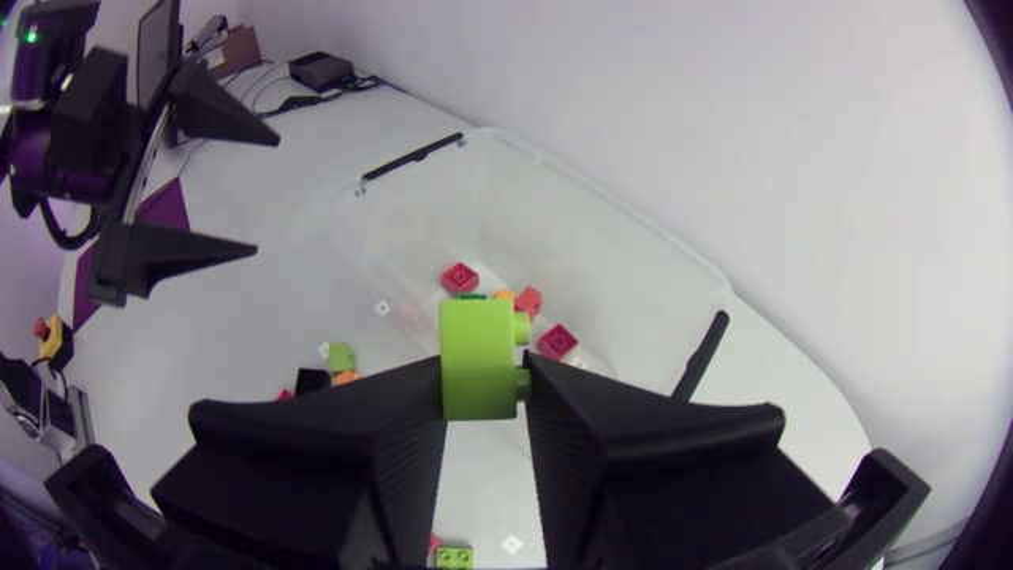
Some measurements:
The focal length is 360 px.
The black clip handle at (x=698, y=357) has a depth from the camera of 19.2 centimetres.
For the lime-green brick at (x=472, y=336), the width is 2.0 centimetres.
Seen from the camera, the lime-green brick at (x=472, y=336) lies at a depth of 9.2 centimetres.
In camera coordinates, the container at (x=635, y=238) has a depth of 28.3 centimetres.
